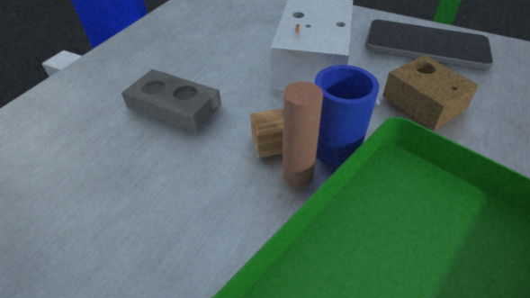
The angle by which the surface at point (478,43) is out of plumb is 90 degrees.
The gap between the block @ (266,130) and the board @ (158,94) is 5.0 cm.
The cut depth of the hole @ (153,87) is 0.4 cm.
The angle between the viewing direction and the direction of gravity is 44 degrees.
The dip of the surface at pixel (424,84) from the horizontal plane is 0 degrees.
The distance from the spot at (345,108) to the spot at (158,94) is 18.7 cm.
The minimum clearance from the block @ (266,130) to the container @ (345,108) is 1.8 cm.
